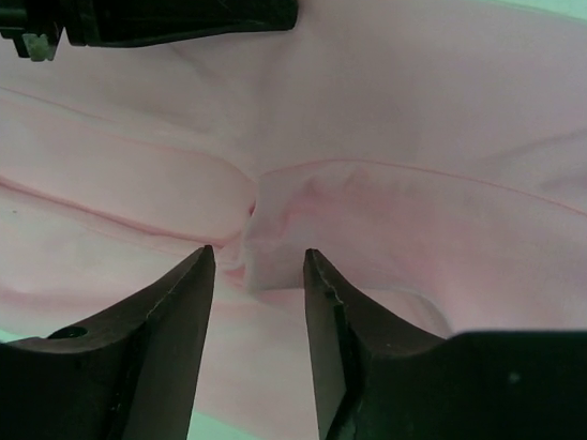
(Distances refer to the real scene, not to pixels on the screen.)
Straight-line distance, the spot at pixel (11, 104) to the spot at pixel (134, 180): 8.5 cm.
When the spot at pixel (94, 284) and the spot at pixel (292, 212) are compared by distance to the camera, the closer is the spot at pixel (292, 212).
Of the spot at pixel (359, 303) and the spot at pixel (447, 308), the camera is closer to the spot at pixel (359, 303).
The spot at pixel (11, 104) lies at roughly 22.6 cm from the camera.
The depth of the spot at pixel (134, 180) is 22.1 cm.
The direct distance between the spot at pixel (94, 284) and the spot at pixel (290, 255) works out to 13.0 cm.
